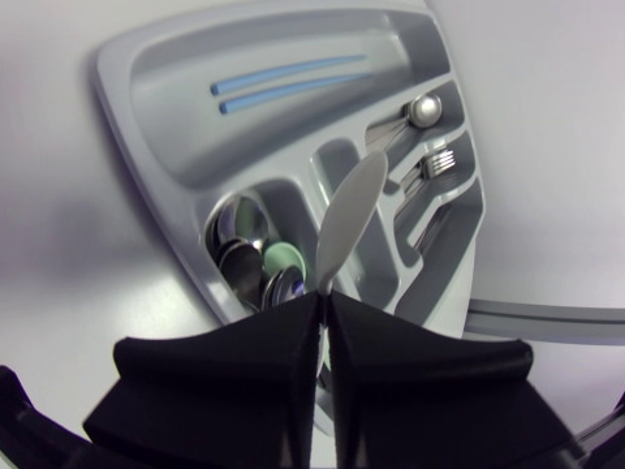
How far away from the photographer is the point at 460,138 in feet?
1.09

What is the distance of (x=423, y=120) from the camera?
0.32 meters

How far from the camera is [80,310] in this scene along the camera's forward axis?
0.11 metres

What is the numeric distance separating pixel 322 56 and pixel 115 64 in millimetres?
174

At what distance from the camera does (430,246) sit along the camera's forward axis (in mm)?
342

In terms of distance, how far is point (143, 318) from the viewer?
0.436ft

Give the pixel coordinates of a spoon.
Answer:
(350, 207)

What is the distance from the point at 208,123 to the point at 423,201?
244 mm

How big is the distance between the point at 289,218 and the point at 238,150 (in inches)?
1.97

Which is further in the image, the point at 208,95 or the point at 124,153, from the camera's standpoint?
the point at 208,95

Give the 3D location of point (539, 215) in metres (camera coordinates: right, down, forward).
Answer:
(0.522, -0.037, 0.535)

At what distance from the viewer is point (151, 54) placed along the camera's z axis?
103 millimetres

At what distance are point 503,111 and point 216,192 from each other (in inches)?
23.08

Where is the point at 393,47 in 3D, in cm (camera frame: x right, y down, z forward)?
(9.7, -22.6, 29.8)

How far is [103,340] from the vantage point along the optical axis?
4.56 inches

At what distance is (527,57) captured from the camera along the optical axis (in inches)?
14.25

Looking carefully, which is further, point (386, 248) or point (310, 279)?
point (386, 248)

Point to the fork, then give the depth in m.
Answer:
[436,164], 0.340 m

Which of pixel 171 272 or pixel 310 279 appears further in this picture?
pixel 310 279
